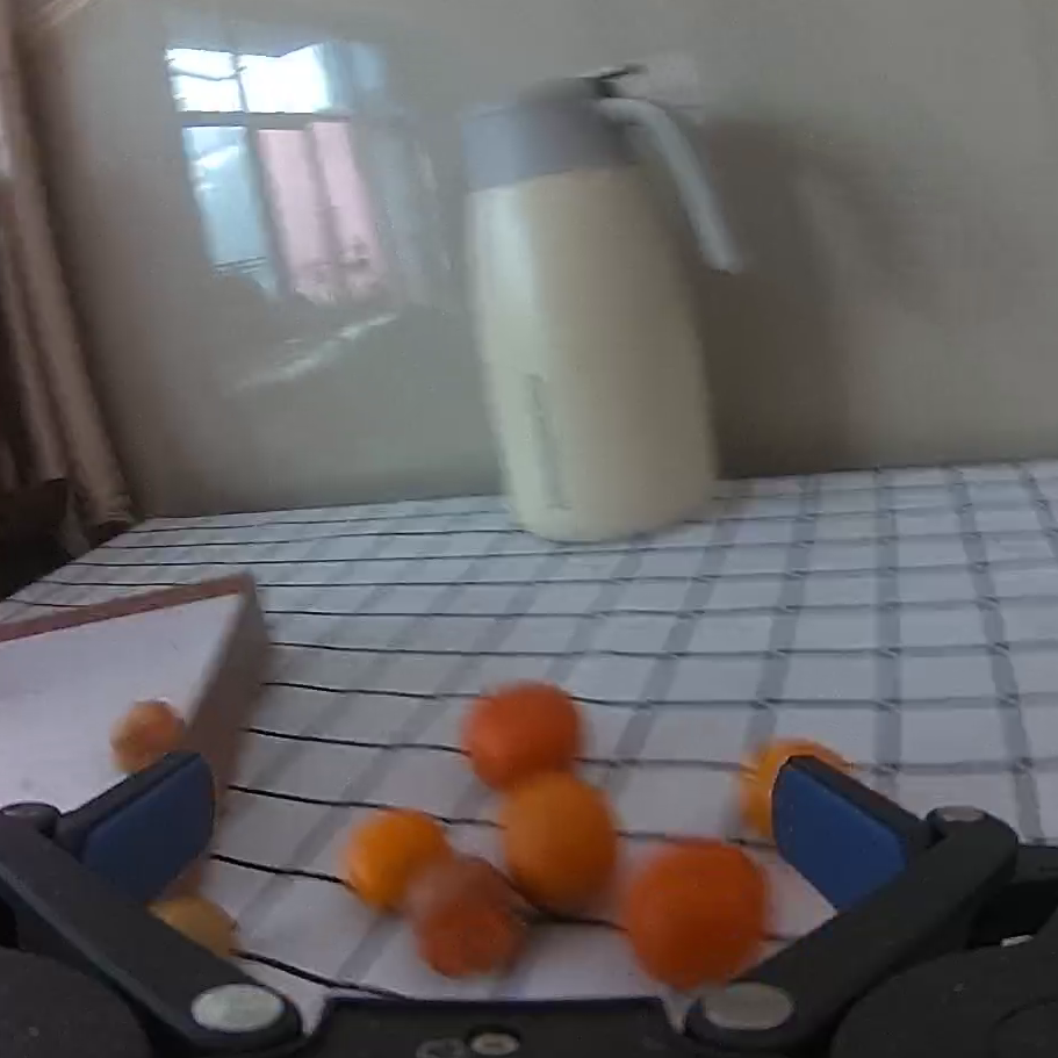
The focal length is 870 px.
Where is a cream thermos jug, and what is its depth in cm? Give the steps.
Location: (597, 394)
Edge pixels: (476, 320), (688, 300)
Apparent size = sqrt((688 - 476)**2 + (320 - 300)**2) = 213 px
Actual size ~ 12.4 cm
Distance = focal length * actual size / apparent size = 870 * 12.4 / 213 = 50.6 cm
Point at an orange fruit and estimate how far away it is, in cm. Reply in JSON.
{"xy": [693, 913], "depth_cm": 19.0}
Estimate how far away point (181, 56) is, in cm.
64.7
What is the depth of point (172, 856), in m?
0.110
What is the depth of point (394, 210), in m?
0.628
